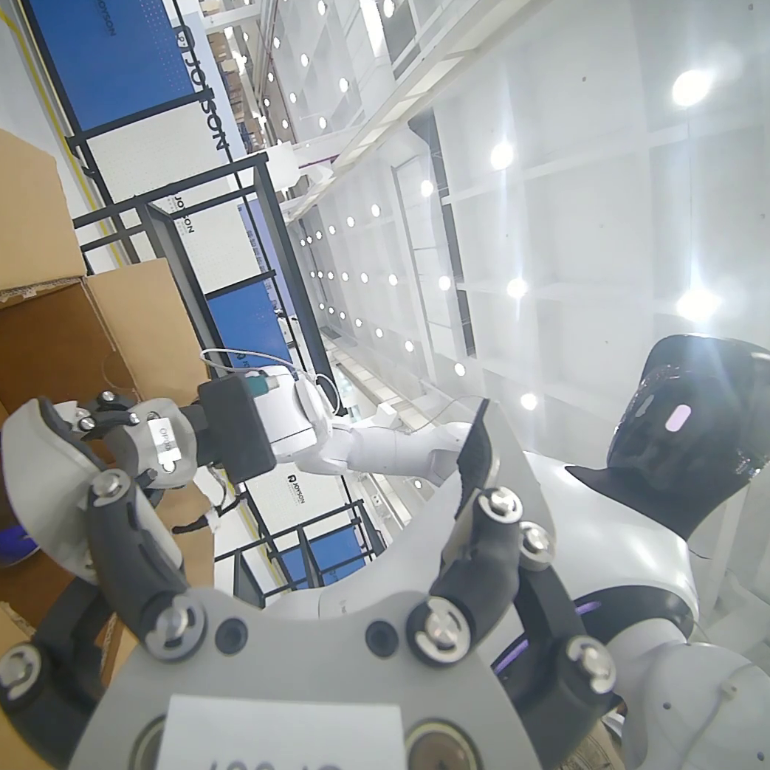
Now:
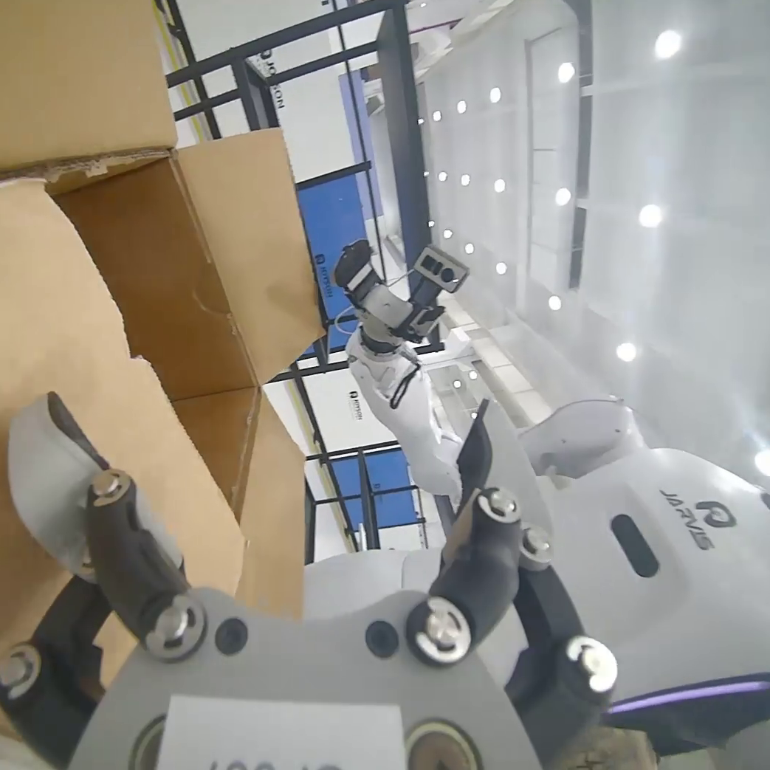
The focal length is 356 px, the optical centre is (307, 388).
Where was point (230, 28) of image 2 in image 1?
[144, 172]
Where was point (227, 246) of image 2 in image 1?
[129, 342]
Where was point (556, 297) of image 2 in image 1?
[459, 365]
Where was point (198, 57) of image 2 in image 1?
[114, 198]
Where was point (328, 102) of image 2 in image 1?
[232, 227]
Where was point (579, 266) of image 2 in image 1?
[472, 336]
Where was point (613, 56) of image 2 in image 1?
[460, 173]
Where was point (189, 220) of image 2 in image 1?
[97, 326]
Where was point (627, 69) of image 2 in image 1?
[472, 181]
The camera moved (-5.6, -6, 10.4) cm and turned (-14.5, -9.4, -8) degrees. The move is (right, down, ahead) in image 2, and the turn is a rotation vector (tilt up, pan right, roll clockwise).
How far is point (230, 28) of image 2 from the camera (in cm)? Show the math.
In image 1: (144, 172)
Lens distortion: too large to triangulate
Estimated depth ≈ 211.4 cm
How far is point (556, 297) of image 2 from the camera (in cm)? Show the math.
In image 1: (459, 365)
Lens distortion: small
Without the rotation = (459, 365) rotated by (14.5, 9.4, 8) degrees = (552, 294)
Parallax in x = 552 - 556 = -4 px, too small to triangulate
Estimated depth ≈ 525.9 cm
